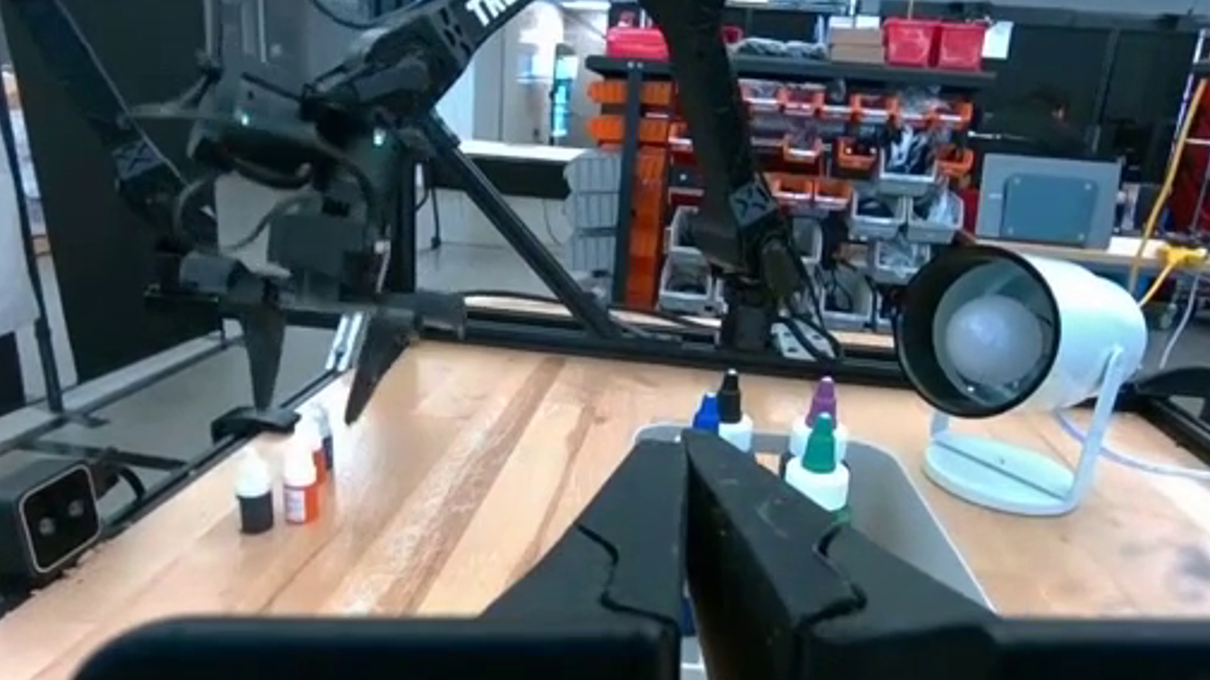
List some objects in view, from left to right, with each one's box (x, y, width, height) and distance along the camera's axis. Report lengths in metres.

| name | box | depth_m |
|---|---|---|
| small dropper bottle | [235, 455, 41, 79] | 0.438 |
| small dropper bottle | [788, 376, 60, 86] | 0.377 |
| orange storage bin | [836, 139, 41, 41] | 2.230 |
| red storage bin | [884, 19, 55, 48] | 2.175 |
| white desk lamp | [896, 247, 252, 268] | 0.509 |
| red storage bin | [934, 22, 56, 50] | 2.162 |
| orange storage bin | [937, 148, 38, 32] | 2.191 |

